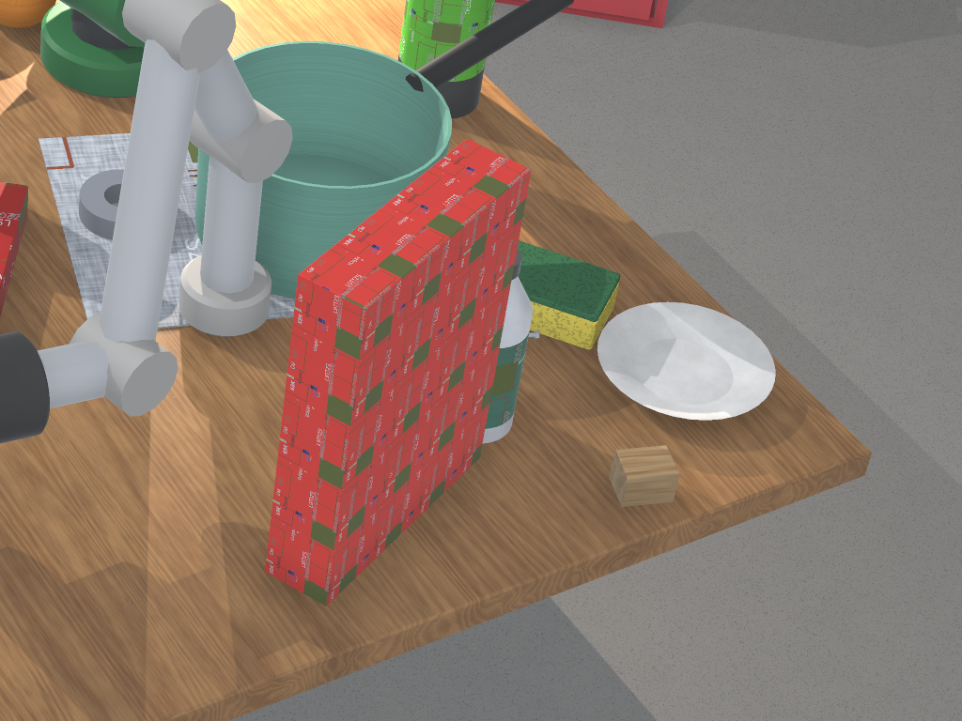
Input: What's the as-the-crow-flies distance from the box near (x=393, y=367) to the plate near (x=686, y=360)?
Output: 0.4 meters.
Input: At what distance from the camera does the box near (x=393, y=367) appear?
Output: 1.8 meters.
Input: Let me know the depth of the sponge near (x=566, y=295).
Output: 2.1 meters.
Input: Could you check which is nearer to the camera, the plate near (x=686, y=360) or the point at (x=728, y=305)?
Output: The plate near (x=686, y=360).
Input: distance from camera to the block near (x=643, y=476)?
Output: 2.0 meters.
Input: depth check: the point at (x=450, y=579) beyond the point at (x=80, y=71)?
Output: No.
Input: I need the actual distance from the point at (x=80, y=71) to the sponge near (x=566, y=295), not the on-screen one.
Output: 0.5 meters.
